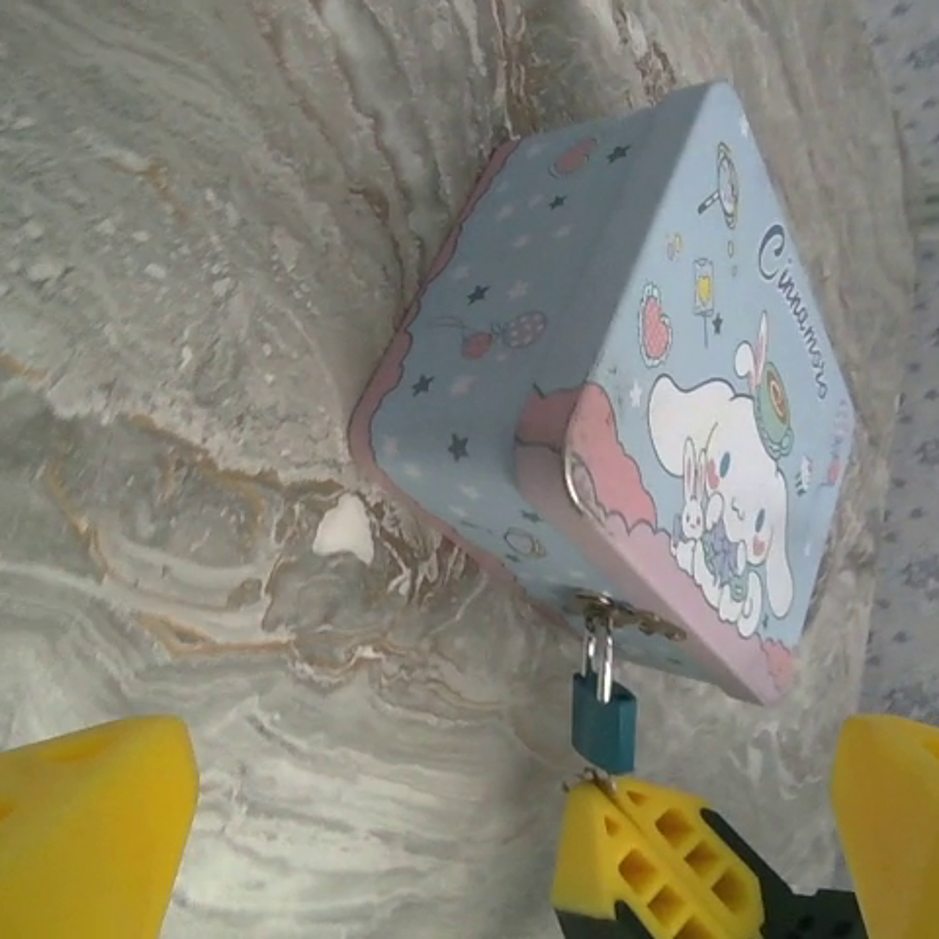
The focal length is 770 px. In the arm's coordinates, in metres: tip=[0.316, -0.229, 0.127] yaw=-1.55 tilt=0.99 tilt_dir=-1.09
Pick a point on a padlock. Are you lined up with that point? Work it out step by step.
Padlock: pixel (605, 705)
Going straight down, the gripper lands at: (75, 610)
Offset right in the picture ≈ 0.128 m
Offset up in the picture ≈ -0.047 m
Picture right, in the arm's axes = (cos(yaw), sin(yaw)) = (cos(-1.55), sin(-1.55)) = (0.021, -1.000)
Picture up, in the arm's axes = (-sin(yaw), cos(yaw)) = (1.000, 0.021)
Move = offset right × picture right + offset up × picture up = 0.128 × (0.021, -1.000) + (-0.047) × (1.000, 0.021) = (-0.044, -0.129) m
Goal = tip + move = (0.316, -0.229) + (-0.044, -0.129) = (0.272, -0.358) m
Distance to move = √((-0.044)² + (-0.129)²) = 0.136 m
Lined up (within 0.02 m)? 0.136 ≥ 0.02, so no
